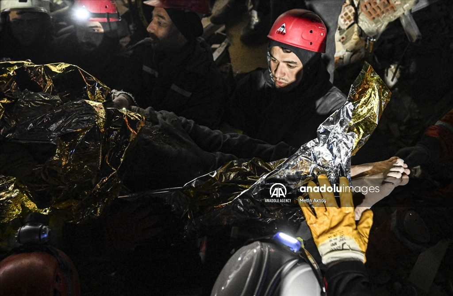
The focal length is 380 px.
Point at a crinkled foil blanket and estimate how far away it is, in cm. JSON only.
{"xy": [293, 173], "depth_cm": 114.8}
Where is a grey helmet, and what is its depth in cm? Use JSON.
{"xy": [269, 272], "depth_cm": 100.8}
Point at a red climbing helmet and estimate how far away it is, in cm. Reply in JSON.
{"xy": [300, 30], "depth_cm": 143.5}
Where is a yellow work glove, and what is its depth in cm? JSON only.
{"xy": [336, 223], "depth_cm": 109.7}
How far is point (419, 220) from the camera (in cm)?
130.9
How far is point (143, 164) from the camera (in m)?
1.100
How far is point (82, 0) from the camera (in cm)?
171.1
